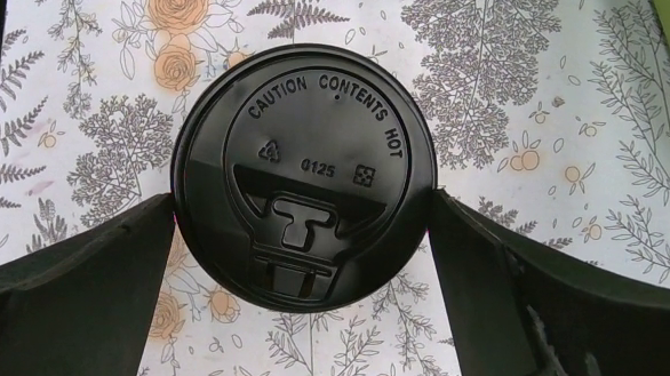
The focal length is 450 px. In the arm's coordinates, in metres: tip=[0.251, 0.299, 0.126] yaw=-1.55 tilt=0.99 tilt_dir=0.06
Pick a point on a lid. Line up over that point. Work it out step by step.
Lid: pixel (305, 161)
Going straight down, the gripper lands at: (300, 204)
Gap right in the picture: about 0.002 m
Gap up in the picture: about 0.014 m
Picture right, in the arm's axes = (cos(yaw), sin(yaw)) = (cos(-1.55), sin(-1.55)) = (0.021, -1.000)
Picture up, in the arm's axes = (-sin(yaw), cos(yaw)) = (1.000, 0.021)
Move = gap right * picture right + gap up * picture up = 0.002 * (0.021, -1.000) + 0.014 * (1.000, 0.021) = (0.014, -0.002) m
Goal = tip + move = (0.251, 0.299) + (0.014, -0.002) = (0.265, 0.297) m
Distance to move = sqrt(0.014^2 + (-0.002)^2) = 0.014 m
Lined up before the move (within 0.02 m)? 0.014 < 0.02, so yes
